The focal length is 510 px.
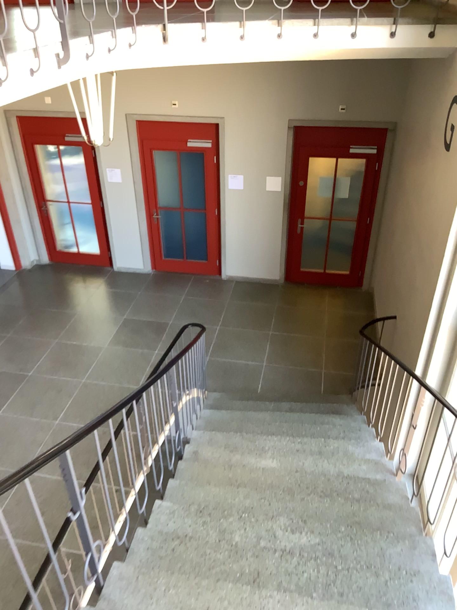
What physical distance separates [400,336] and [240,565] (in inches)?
118

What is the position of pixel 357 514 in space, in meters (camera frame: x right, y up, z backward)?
(0.79, -1.32, -3.10)

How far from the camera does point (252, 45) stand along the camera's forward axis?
3877 millimetres

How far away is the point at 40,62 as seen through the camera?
8.67 ft

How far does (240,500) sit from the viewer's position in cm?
324

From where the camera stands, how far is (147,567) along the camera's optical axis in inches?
97.0

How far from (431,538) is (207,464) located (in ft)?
5.16

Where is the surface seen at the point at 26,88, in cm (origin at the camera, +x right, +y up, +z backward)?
(-102, 107, -258)

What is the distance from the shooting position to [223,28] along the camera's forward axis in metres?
3.80

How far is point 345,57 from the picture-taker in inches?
157

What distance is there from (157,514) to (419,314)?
269cm

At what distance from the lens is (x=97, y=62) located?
3230mm

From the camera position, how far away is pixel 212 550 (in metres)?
2.64

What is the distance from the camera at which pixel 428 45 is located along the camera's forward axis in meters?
3.91

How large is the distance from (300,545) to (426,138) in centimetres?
368

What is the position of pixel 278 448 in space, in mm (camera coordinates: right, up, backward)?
(413, -1209, -4109)

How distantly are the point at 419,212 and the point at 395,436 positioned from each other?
2.07m

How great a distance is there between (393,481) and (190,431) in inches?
63.6
